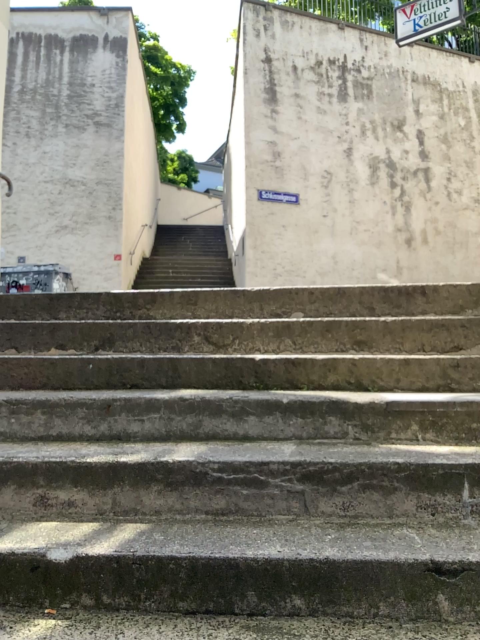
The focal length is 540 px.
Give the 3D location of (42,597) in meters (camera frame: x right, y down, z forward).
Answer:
(-0.50, 0.70, 1.35)

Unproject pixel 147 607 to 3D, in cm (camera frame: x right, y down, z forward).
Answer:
(-23, 72, 133)

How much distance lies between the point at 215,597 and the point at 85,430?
2.80 feet

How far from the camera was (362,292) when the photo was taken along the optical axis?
2.71 m

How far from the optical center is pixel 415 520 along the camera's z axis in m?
1.53

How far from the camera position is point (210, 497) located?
1.63 meters

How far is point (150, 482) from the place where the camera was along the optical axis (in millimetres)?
1660

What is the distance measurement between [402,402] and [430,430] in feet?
0.42

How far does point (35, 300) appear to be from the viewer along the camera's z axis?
2.88 m

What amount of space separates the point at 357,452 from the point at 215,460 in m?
0.44

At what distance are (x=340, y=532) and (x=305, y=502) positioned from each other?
0.16 meters

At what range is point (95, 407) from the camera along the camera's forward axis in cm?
200

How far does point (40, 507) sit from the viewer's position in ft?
5.39

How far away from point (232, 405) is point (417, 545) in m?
0.81

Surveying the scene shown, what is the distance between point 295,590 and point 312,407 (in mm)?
726

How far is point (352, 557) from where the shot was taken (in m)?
1.32

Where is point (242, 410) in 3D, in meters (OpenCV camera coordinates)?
(0.01, 0.33, 1.96)

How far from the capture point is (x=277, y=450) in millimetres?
1750
